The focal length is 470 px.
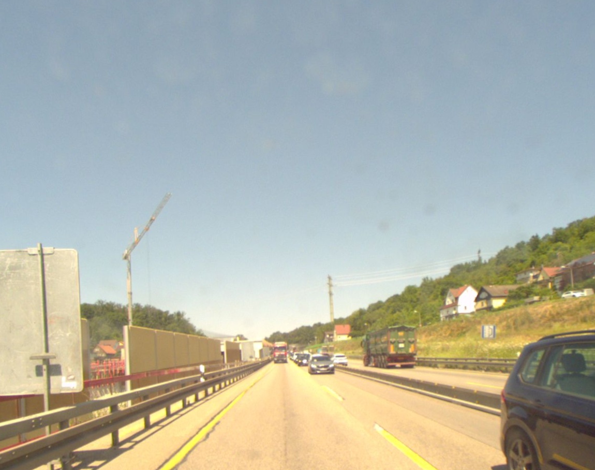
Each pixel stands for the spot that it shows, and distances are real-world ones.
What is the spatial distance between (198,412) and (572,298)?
7718 cm

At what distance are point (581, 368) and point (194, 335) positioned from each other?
38.5 metres

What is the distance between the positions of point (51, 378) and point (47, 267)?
153 cm

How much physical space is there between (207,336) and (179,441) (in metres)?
39.2

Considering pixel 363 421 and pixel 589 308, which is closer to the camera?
pixel 363 421

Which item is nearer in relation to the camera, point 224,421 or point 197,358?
point 224,421

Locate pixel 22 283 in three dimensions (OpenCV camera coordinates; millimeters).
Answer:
(-3792, 660, 6373)

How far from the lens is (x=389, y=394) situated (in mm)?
16788

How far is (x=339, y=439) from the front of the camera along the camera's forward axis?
26.9 feet

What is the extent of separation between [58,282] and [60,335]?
734 millimetres

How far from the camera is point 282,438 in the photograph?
332 inches

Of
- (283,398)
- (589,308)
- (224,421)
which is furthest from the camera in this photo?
(589,308)

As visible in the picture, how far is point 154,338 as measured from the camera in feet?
90.5

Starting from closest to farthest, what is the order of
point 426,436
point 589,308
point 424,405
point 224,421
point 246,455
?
point 246,455, point 426,436, point 224,421, point 424,405, point 589,308

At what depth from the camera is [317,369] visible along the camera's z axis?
111 feet

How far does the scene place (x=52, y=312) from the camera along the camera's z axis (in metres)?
6.38

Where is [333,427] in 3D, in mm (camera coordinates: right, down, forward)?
(777, 4153, 9688)

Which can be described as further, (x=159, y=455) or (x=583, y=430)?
(x=159, y=455)

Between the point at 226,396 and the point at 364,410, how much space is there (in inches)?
282

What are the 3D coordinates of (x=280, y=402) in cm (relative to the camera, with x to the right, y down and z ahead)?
(-61, 551, 1489)

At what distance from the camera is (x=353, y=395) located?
1652 centimetres

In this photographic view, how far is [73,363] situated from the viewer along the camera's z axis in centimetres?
619

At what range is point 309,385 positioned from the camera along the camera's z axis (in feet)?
72.5
